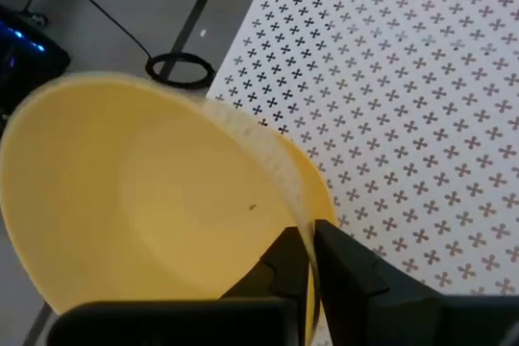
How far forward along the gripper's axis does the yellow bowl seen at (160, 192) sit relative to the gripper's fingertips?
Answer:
3.7 centimeters
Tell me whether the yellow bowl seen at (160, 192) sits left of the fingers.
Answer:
yep
